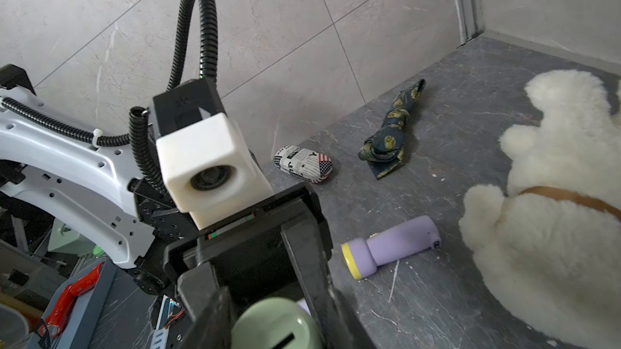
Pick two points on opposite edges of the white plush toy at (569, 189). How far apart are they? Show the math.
Physical size ~ 23.0 cm
Edges: (569, 71), (569, 342)
Apparent size = 342 - 71 = 271 px
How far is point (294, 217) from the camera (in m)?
0.158
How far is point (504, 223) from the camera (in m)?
0.237
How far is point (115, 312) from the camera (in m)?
0.579
